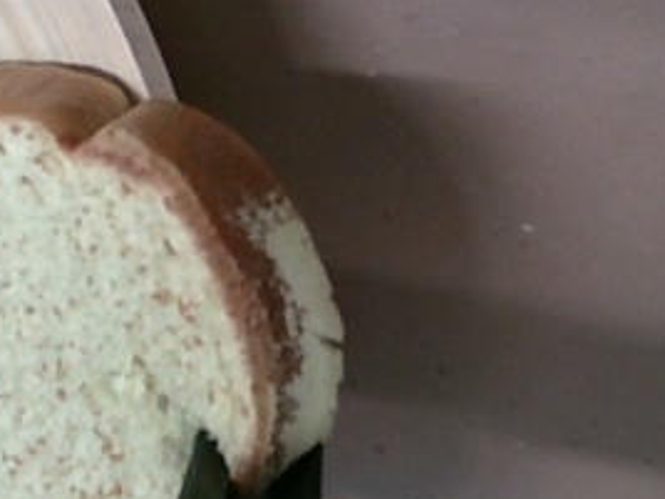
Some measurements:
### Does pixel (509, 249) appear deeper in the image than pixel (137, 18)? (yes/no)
Yes.

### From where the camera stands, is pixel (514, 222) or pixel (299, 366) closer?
Closer: pixel (299, 366)

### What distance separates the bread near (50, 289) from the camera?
About 0.161 m.

